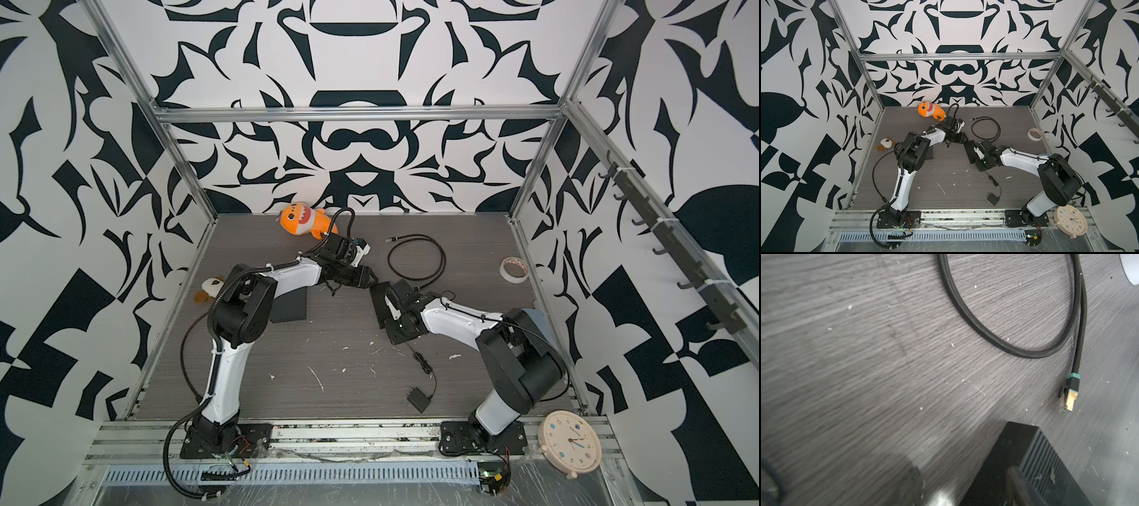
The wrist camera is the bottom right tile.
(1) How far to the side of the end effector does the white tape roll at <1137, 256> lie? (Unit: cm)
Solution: The TCP must translate sideways to align with the white tape roll at <1137, 256>, by 30.6 centimeters right.
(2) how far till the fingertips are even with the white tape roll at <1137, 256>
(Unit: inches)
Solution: The along-axis distance from the fingertips to the white tape roll at <1137, 256> works out to 11.4 inches.
